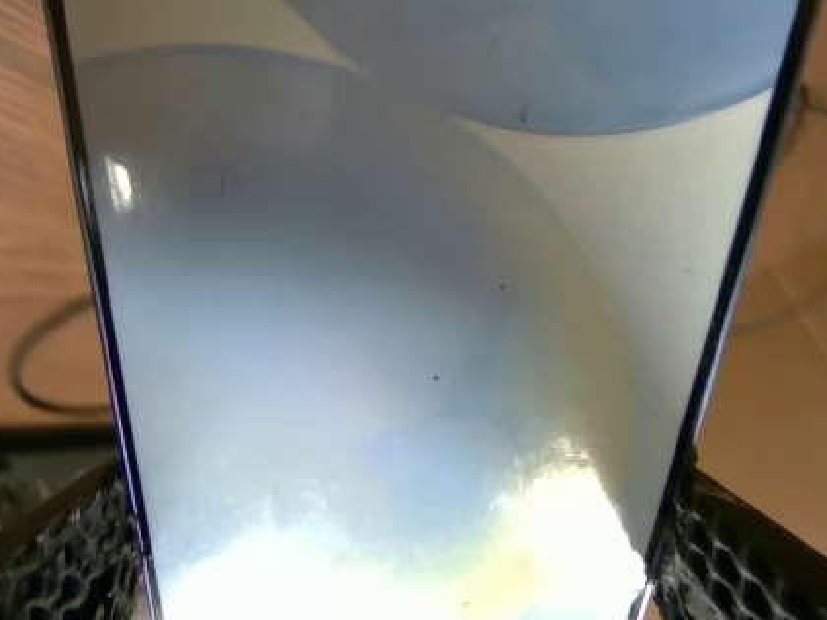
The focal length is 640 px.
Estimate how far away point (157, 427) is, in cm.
8.0
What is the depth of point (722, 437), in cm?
91.0
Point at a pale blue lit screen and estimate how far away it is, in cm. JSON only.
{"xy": [429, 268], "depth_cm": 7.0}
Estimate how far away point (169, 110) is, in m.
0.064
